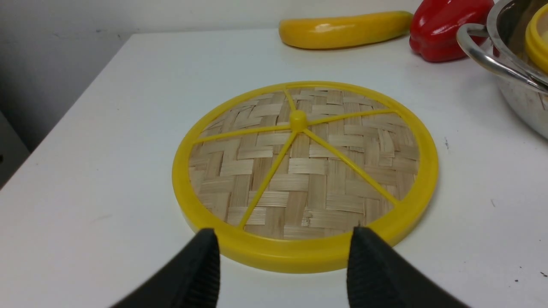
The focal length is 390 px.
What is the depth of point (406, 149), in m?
0.309
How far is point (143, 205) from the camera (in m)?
0.307
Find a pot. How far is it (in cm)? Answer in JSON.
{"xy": [522, 81], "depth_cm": 28.8}
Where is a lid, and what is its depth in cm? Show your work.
Position in the image: (305, 164)
Edges: (173, 177), (436, 177)
Size in pixels = 436 − 173 = 263 px
Real size ≈ 20.2 cm
Distance = focal length × real size ÷ size in pixels = 390 × 20.2 ÷ 263 = 30.0 cm
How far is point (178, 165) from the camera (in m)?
0.318
